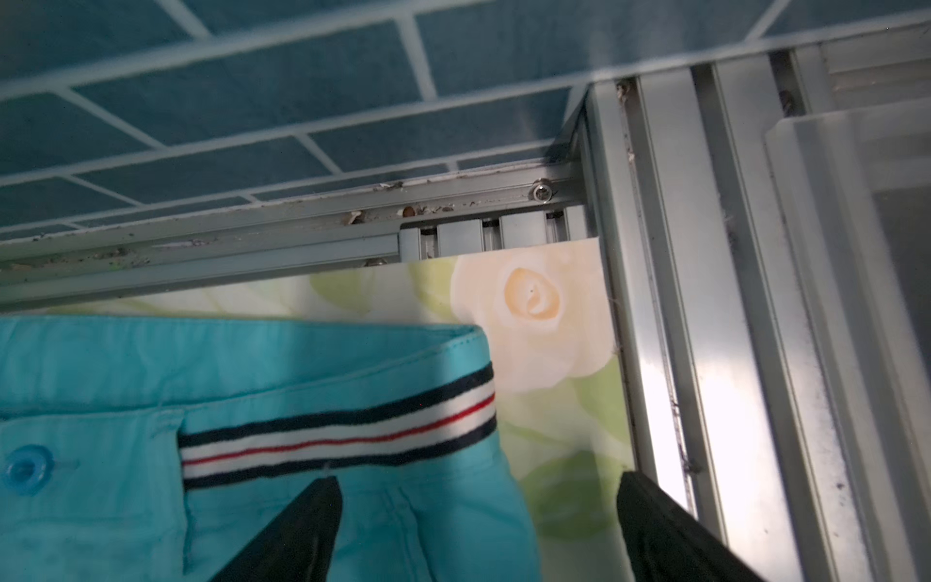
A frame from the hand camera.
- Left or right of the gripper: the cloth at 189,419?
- left
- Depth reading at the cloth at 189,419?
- 134 millimetres
